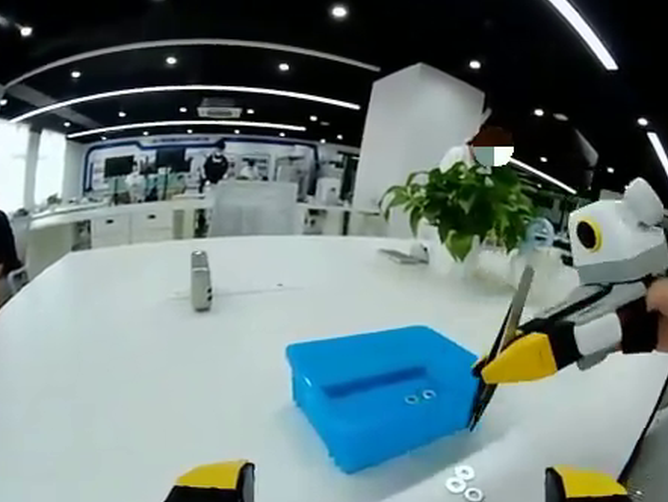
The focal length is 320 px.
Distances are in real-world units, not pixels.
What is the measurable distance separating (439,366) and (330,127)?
5.39 meters

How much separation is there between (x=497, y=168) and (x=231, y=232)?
130.6cm

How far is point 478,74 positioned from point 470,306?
3.41 m

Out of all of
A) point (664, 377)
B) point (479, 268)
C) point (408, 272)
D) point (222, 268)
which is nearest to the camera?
point (664, 377)

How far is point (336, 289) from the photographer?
2.011ft

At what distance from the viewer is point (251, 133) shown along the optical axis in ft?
16.74

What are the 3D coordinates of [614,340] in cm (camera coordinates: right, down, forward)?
(17.1, 4.8, 13.4)

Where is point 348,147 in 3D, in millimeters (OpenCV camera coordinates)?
(183, -1796, 5327)

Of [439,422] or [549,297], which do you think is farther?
[549,297]

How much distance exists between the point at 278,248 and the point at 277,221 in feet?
2.62

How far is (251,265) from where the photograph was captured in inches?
29.25

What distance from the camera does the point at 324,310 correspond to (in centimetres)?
50.4

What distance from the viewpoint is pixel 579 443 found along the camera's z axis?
0.20 m

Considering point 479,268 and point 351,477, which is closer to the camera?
point 351,477

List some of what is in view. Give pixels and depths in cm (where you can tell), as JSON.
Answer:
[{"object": "white bench", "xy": [115, 375]}, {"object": "blue plastic container", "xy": [393, 439], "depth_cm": 19.8}]

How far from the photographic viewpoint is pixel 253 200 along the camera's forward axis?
1.66 m

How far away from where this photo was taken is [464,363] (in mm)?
283

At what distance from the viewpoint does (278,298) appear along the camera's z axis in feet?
1.79
